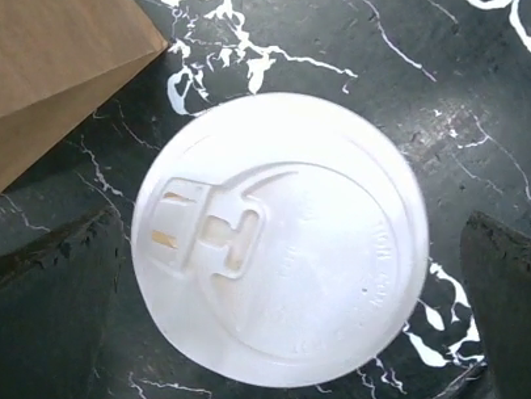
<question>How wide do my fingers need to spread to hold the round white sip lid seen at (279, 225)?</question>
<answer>0.085 m</answer>
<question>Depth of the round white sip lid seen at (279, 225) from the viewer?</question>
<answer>0.161 m</answer>
